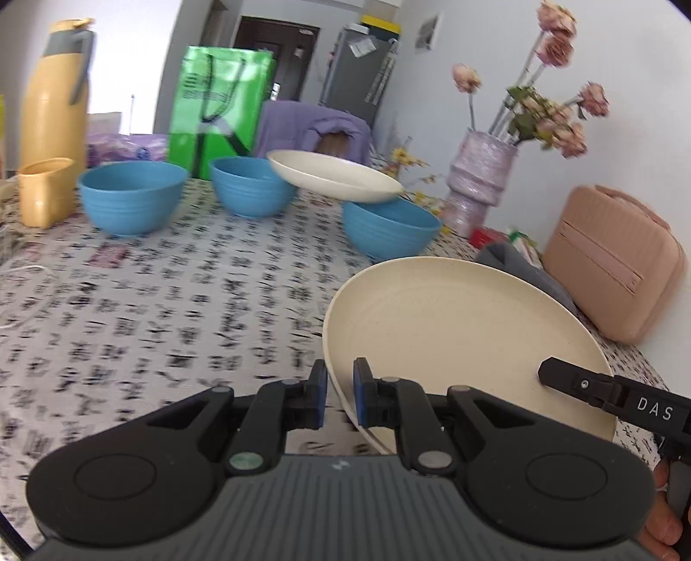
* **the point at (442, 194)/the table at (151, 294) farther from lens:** point at (442, 194)
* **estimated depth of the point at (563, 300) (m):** 0.434
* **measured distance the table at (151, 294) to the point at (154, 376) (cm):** 9.9
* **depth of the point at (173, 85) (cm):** 225.7
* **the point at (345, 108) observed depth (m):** 2.740
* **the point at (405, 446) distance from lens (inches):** 2.5
